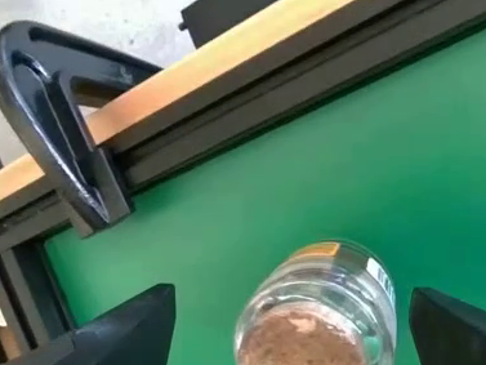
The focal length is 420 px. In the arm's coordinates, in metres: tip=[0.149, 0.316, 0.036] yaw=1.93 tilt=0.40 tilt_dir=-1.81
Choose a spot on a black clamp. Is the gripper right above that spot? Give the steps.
Black clamp: at (61, 133)
Where the gripper would land: (286, 308)
Error right in the picture ≈ -0.086 m
Error up in the picture ≈ 0.049 m
Picture right, in the arm's axes = (cos(yaw), sin(yaw)) = (cos(1.93), sin(1.93)) = (-0.352, 0.936)
Picture up, in the arm's axes = (-sin(yaw), cos(yaw)) = (-0.936, -0.352)
Move = error right · picture right + error up · picture up = -0.086 · (-0.352, 0.936) + 0.049 · (-0.936, -0.352) = (-0.016, -0.098) m
Target = tip + move = (0.149, 0.316) + (-0.016, -0.098) = (0.133, 0.218) m
Length of the move = √((-0.016)² + (-0.098)²) = 0.099 m
Lined up (within 0.02 m)? 0.099 ≥ 0.02, so no
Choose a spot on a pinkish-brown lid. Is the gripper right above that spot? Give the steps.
Pinkish-brown lid: at (317, 350)
Where the gripper would land: (286, 308)
Error right in the picture ≈ 0.011 m
Error up in the picture ≈ -0.004 m
Picture right, in the arm's axes = (cos(yaw), sin(yaw)) = (cos(1.93), sin(1.93)) = (-0.352, 0.936)
Picture up, in the arm's axes = (-sin(yaw), cos(yaw)) = (-0.936, -0.352)
Move = error right · picture right + error up · picture up = 0.011 · (-0.352, 0.936) + (-0.004) · (-0.936, -0.352) = (0.000, 0.012) m
Target = tip + move = (0.149, 0.316) + (0.000, 0.012) = (0.149, 0.328) m
Length of the move = √(0.000² + 0.012²) = 0.012 m
Lined up (within 0.02 m)? 0.012 < 0.02, so yes
